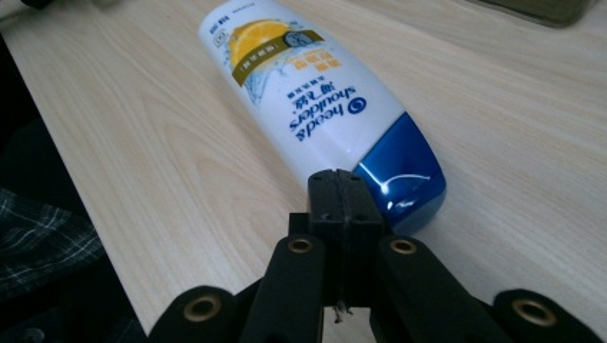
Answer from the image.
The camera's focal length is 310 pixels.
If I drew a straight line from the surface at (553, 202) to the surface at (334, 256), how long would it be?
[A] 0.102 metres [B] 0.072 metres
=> A
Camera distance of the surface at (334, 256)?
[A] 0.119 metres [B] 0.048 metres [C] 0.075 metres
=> C
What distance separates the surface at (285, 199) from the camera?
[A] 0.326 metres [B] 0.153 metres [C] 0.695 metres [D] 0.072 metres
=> B
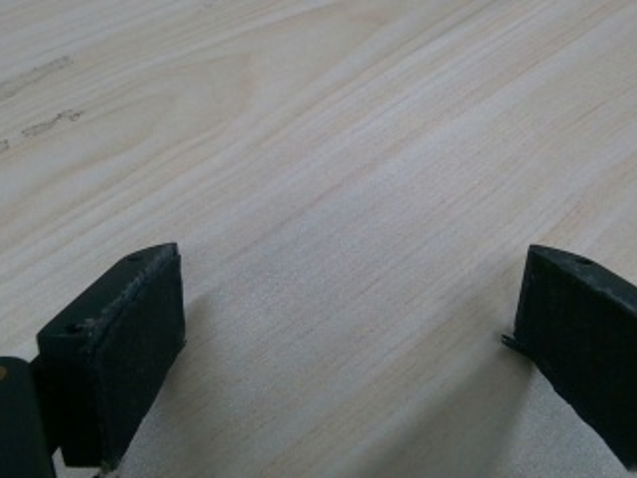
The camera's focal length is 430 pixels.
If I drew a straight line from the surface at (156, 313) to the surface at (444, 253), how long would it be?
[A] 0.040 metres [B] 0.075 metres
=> B
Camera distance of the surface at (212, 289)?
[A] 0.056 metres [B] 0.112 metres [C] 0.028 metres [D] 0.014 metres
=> B
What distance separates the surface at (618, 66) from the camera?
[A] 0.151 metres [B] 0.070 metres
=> A
